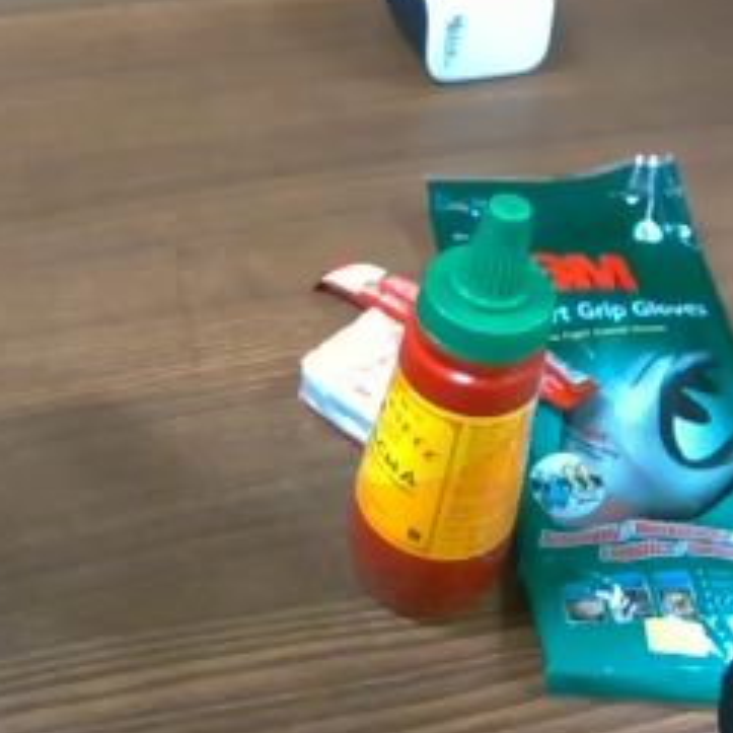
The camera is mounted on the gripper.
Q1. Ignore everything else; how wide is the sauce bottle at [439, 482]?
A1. 1.8 inches

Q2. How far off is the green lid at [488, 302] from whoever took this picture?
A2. 11.3 inches

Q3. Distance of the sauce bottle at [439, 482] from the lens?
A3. 12.8 inches

